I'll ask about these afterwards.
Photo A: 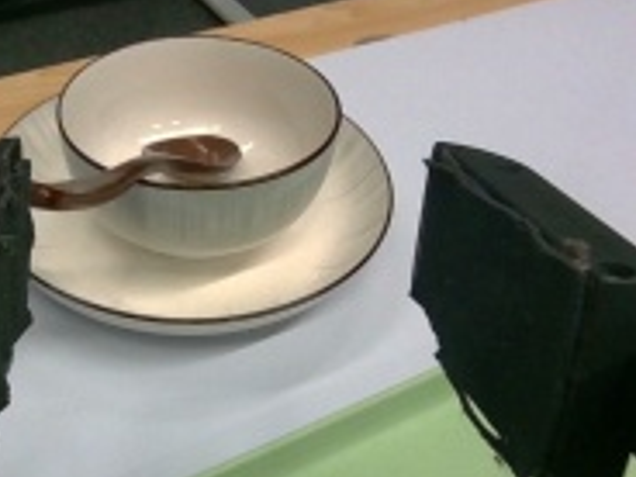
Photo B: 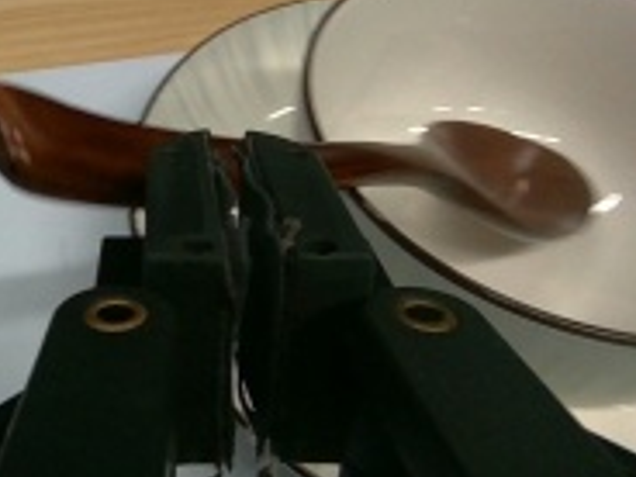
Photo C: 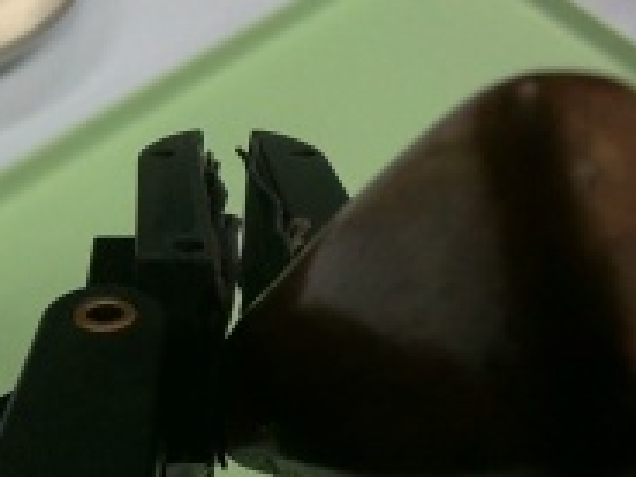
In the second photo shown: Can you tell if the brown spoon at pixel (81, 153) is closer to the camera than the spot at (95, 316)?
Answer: No
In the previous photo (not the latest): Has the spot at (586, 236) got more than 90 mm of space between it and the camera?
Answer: Yes
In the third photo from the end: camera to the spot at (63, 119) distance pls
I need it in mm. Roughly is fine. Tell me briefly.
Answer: 283 mm, roughly.
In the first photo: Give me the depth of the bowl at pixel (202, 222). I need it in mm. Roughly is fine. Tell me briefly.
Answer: About 273 mm from the camera.
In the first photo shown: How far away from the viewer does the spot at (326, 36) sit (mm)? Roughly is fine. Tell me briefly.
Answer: Somewhere near 554 mm.
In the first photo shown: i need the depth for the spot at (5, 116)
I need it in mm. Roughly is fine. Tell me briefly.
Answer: Roughly 433 mm.
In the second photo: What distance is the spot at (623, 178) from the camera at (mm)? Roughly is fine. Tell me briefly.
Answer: Its depth is about 215 mm.
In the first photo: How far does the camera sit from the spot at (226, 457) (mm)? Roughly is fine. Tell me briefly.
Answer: Depth: 265 mm.
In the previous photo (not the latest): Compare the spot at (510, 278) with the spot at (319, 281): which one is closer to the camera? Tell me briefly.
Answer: The spot at (319, 281) is nearer the lens.
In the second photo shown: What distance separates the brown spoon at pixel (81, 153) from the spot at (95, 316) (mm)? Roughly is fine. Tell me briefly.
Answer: Roughly 43 mm in a straight line.
